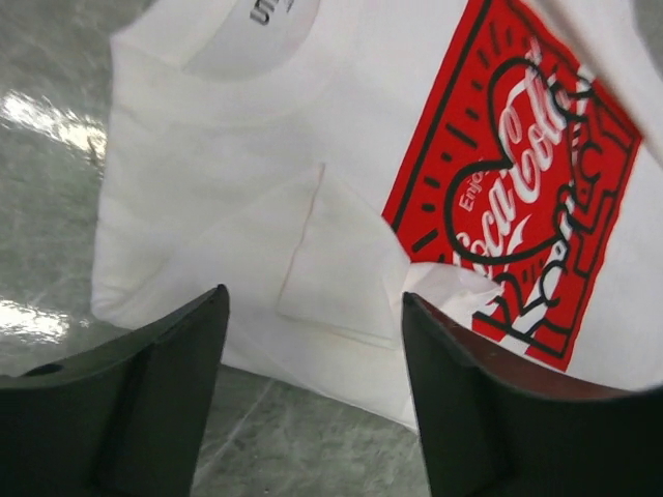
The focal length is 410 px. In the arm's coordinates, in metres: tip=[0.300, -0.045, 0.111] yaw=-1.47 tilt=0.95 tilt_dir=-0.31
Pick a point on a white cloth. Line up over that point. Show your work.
White cloth: at (254, 183)
Where the gripper would land: (240, 275)
Offset right in the image ≈ 0.007 m
Offset up in the image ≈ 0.053 m
Image right, in the arm's axes = (cos(yaw), sin(yaw)) = (cos(-1.47), sin(-1.47)) = (0.101, -0.995)
Image up, in the arm's axes = (-sin(yaw), cos(yaw)) = (0.995, 0.101)
Move = offset right * image right + offset up * image up = 0.007 * (0.101, -0.995) + 0.053 * (0.995, 0.101) = (0.053, -0.002) m
Goal = tip + move = (0.300, -0.045) + (0.053, -0.002) = (0.353, -0.047) m
Distance to move = sqrt(0.053^2 + (-0.002)^2) = 0.053 m
Lined up before the move (within 0.02 m)? 0.053 >= 0.02, so no
